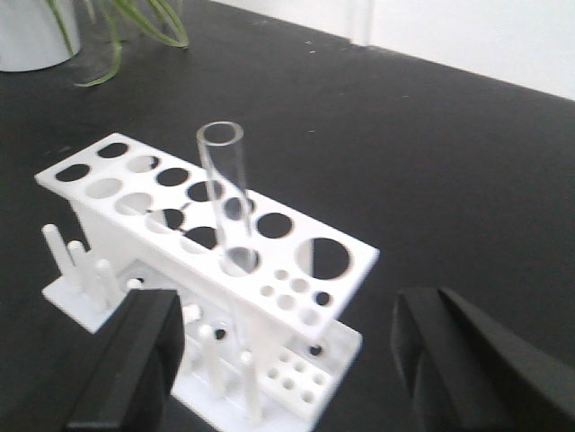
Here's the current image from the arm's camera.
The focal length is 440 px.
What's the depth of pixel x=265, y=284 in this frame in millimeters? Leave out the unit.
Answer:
231
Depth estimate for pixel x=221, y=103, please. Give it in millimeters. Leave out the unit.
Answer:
585
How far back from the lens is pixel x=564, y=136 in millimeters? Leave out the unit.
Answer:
518
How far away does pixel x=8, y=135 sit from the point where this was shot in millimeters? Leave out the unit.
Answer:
512
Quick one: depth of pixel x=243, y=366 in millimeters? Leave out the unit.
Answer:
227
